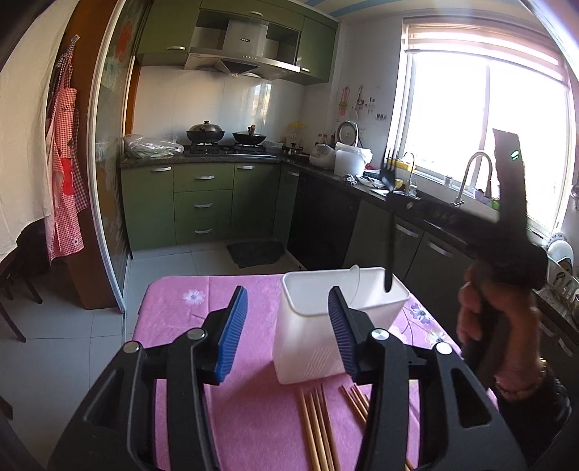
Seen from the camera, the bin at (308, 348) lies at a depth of 21 cm.
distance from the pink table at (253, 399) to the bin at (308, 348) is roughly 12 cm
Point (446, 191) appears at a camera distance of 116 cm.
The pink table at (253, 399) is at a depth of 23 cm.
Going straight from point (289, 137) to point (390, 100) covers 116 cm.
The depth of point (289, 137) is 222 cm.
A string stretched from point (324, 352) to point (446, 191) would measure 143 cm.
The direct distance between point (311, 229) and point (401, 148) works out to 99 cm.
